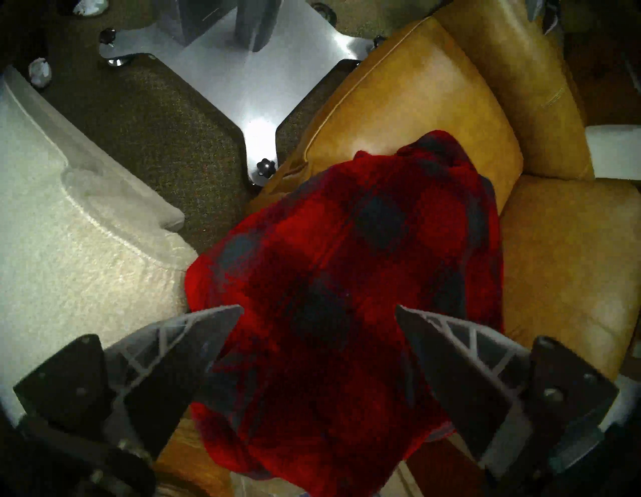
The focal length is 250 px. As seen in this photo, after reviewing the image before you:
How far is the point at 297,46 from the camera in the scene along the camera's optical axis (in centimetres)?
77.5

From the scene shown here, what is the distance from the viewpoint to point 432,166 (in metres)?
0.264

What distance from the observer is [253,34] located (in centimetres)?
64.4

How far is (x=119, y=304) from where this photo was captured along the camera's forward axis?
0.733 feet

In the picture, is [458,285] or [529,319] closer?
[458,285]

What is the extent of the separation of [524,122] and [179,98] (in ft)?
3.551

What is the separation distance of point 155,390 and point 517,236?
2.637 feet

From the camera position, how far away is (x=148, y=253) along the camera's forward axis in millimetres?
254

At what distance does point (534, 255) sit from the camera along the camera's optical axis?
0.549 m

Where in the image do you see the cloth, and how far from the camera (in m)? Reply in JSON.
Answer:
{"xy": [347, 277], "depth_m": 0.223}

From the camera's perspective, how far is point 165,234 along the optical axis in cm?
36.6

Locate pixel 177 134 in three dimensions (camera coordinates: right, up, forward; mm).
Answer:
(-472, 371, 767)

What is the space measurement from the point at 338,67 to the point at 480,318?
3.332 feet

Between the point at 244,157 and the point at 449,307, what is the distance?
818 millimetres

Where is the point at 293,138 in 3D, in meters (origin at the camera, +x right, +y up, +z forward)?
(-0.087, 0.392, 0.889)

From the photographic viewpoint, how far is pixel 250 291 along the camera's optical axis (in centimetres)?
20.7

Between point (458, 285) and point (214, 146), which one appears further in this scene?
point (214, 146)

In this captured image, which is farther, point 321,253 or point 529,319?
point 529,319
